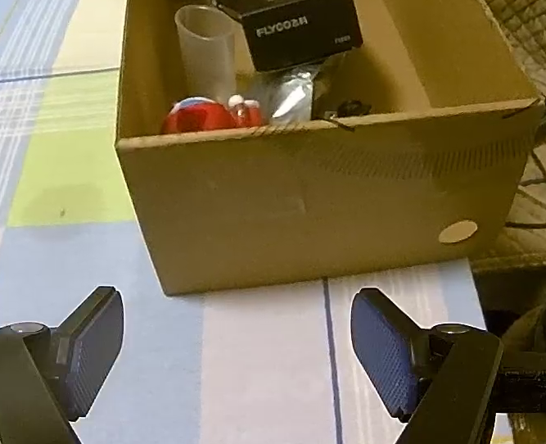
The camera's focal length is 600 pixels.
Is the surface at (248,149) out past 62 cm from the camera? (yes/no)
no
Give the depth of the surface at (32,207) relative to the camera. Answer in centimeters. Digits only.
42.4
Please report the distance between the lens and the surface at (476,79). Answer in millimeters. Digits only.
363
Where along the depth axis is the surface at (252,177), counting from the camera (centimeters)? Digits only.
29.9
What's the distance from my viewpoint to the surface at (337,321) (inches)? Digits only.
14.2
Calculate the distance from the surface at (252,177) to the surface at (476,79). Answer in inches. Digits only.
6.5
